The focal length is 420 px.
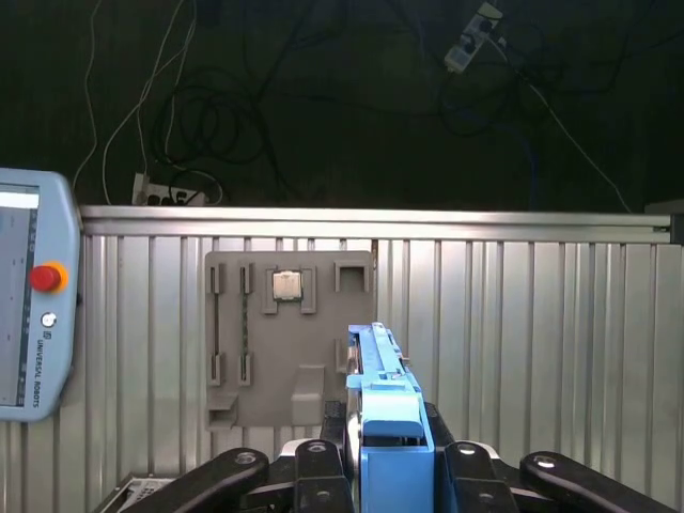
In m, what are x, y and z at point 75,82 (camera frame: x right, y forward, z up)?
(-0.865, 1.354, 0.582)

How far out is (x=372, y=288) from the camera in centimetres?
52.8

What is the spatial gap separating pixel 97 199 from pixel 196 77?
0.503m

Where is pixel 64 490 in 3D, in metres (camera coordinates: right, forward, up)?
(-0.351, 0.529, -0.288)

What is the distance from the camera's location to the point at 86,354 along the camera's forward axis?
52.7cm

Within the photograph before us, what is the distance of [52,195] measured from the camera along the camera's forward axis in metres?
0.489

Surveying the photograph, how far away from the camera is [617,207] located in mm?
1400

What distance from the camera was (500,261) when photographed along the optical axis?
21.15 inches

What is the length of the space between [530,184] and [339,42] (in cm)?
77.6

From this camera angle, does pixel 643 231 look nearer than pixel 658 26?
Yes

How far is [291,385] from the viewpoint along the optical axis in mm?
525

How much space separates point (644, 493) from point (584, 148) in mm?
1160

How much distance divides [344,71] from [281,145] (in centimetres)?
31.5

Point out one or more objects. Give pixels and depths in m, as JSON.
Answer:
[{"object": "teach pendant", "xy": [32, 294], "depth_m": 0.491}, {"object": "small chip", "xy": [285, 285], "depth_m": 0.510}, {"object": "grey fixture tray", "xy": [288, 353], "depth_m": 0.523}, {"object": "disk", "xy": [377, 375], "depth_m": 0.151}, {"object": "ribbed metal table", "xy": [534, 321], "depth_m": 0.539}, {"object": "power strip", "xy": [469, 36], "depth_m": 1.359}]

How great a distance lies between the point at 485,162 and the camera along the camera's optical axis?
1.380 metres

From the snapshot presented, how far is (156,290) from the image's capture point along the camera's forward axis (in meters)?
0.528

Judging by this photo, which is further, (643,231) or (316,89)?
(316,89)
